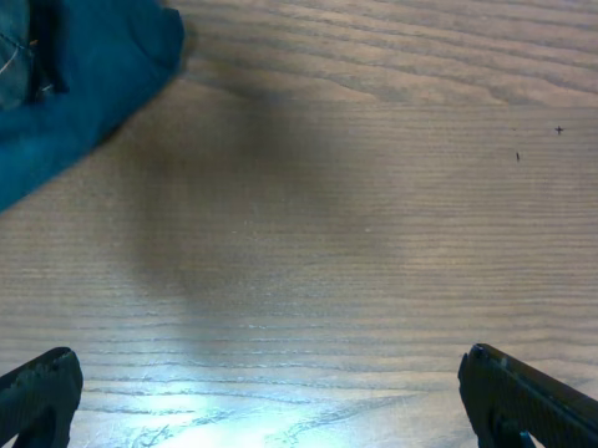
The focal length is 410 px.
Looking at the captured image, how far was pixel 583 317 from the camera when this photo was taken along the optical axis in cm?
27.0

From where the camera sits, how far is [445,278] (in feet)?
0.840

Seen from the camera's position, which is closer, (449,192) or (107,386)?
(107,386)

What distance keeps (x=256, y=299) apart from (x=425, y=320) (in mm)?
104

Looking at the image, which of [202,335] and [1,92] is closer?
[1,92]

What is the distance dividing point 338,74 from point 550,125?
0.150 m

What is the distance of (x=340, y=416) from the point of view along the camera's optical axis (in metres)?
0.233

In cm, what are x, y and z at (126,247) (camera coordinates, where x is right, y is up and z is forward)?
(-9.8, -1.3, 22.3)

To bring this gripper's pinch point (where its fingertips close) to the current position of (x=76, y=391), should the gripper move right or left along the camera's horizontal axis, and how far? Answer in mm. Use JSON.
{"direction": "left", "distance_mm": 45}

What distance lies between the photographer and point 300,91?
0.839ft

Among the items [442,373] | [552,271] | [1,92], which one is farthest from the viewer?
[552,271]

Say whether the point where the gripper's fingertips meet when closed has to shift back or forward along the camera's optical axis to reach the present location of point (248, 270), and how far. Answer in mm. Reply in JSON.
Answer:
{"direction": "forward", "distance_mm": 139}

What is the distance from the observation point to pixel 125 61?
0.616 feet

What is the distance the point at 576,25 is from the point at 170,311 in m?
0.340

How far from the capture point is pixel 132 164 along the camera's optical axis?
230mm

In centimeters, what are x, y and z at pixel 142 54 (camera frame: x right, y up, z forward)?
(-7.6, 8.2, 19.0)

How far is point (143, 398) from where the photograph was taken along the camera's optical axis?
214mm

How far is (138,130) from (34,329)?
125 mm

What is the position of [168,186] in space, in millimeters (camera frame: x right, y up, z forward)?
(-76, 22, 232)

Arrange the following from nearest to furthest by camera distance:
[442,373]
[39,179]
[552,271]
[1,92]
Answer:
[1,92]
[39,179]
[442,373]
[552,271]

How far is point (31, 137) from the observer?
172mm

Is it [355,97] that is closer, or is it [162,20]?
[162,20]

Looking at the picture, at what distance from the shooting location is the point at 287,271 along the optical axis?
0.782 feet

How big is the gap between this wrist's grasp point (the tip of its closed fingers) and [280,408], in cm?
15.0

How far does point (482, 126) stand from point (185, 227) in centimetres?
20.4

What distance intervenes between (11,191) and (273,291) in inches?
5.58

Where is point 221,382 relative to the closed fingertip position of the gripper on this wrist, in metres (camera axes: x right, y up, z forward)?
(-0.036, -0.055, 0.128)
